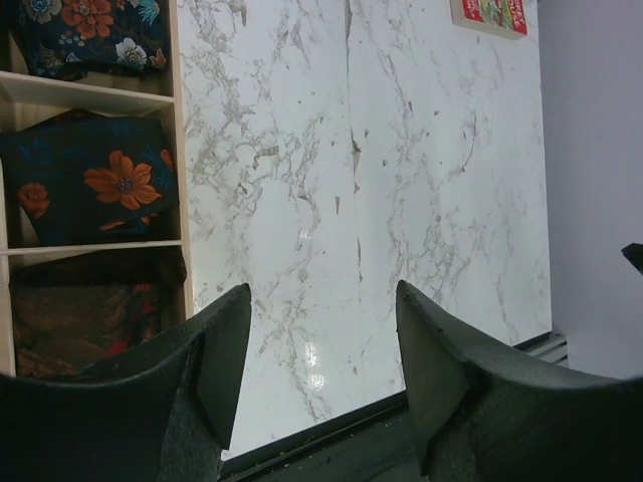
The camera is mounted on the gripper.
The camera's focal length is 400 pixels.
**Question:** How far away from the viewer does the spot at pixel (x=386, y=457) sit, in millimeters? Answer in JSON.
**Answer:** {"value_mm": 495}

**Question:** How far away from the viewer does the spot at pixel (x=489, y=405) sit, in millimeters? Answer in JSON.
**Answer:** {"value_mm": 63}

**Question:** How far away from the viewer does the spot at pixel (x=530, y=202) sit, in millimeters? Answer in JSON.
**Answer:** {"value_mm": 746}

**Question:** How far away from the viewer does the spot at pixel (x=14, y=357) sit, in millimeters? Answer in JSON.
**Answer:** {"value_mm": 239}

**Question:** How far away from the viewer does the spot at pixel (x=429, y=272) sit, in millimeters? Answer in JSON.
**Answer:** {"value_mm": 558}

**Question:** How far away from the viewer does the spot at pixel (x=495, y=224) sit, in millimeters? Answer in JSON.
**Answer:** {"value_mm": 668}

